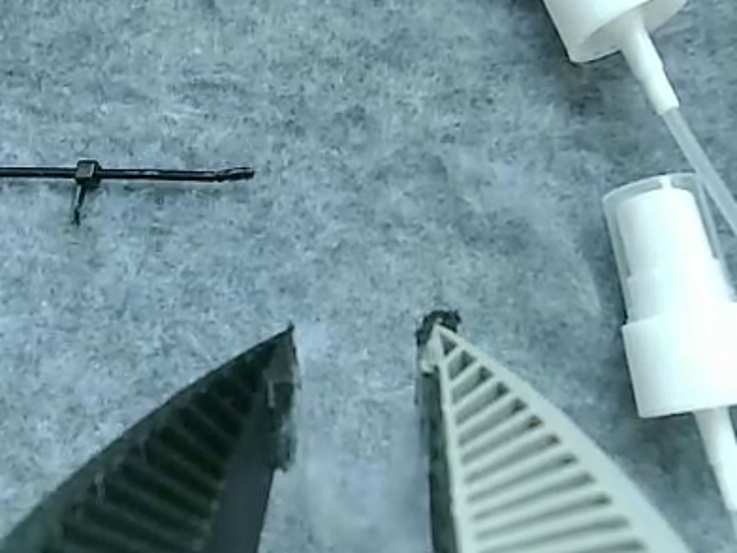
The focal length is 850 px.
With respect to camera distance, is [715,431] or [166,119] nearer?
[715,431]

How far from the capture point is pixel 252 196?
171 millimetres

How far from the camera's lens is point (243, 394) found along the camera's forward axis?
0.12 meters

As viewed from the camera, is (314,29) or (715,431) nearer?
(715,431)

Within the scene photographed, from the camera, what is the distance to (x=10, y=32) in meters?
0.18

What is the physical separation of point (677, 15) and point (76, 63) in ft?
0.41

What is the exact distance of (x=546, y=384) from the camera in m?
0.17

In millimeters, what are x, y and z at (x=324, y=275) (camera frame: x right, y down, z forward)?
(-9, 0, 169)

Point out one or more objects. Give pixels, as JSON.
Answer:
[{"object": "thin black cable tie", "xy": [87, 173]}]

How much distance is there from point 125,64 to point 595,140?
0.321 feet

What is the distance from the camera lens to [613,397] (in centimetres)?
16.4

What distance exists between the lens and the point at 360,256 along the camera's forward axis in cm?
16.9

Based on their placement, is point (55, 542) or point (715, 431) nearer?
point (55, 542)

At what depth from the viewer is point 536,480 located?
100 mm

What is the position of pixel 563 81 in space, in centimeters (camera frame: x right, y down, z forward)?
(3.9, -3.9, 17.1)

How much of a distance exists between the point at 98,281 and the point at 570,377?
0.312ft

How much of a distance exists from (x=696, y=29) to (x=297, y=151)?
0.08 meters

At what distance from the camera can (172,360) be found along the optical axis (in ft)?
0.55
